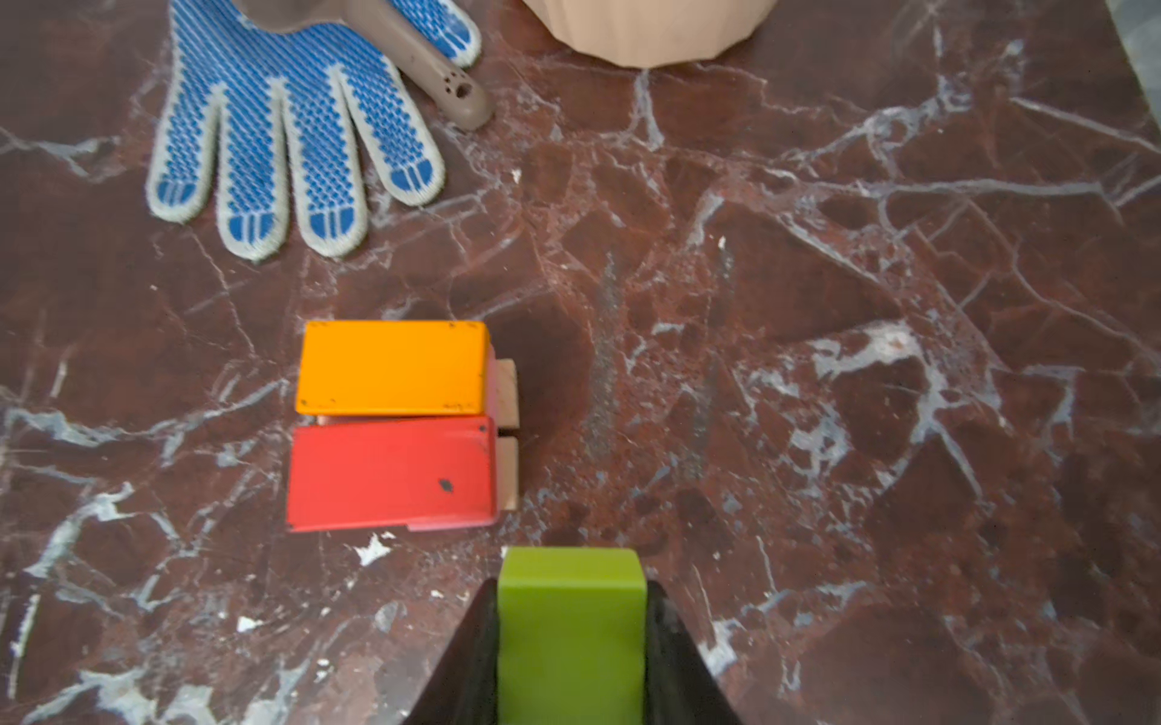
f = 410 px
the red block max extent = 2.4 inches.
